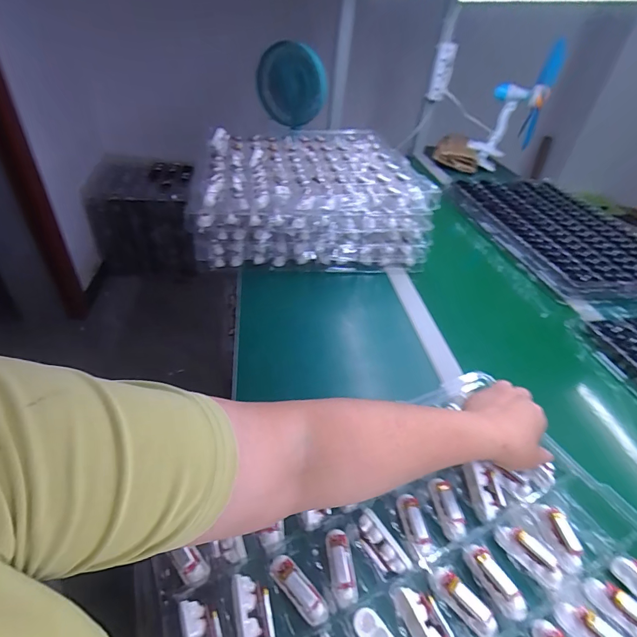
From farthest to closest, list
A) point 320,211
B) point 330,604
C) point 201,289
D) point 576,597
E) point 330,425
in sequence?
point 201,289, point 320,211, point 576,597, point 330,604, point 330,425

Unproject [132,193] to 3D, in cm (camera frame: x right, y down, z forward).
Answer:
(-74.7, -50.2, 150.9)

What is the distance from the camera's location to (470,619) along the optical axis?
0.327 metres

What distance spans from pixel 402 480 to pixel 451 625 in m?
0.125

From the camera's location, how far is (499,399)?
0.418m

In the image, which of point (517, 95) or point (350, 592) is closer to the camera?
point (350, 592)

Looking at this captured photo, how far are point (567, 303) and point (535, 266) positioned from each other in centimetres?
10.9

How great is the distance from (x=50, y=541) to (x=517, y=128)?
4.810 ft

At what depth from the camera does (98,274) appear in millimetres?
1601

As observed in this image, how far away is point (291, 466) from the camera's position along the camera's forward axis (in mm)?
269

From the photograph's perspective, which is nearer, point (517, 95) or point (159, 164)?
point (517, 95)

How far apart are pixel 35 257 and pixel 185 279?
1.823 feet

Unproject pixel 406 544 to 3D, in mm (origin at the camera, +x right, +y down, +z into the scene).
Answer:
(85, 218, 363)

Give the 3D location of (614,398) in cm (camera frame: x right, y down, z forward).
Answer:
(48.6, 13.2, 61.8)

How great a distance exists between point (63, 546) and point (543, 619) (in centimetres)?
38.4

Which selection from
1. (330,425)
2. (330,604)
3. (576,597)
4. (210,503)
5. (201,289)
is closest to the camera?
(210,503)

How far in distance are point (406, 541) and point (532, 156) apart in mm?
2213

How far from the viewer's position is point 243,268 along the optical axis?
74.3cm

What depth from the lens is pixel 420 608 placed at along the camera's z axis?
33.0 centimetres

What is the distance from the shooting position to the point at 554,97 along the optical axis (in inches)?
70.83

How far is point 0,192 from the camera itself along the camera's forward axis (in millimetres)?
1162

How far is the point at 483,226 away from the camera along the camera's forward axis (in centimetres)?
90.8

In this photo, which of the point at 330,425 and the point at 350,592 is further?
the point at 350,592
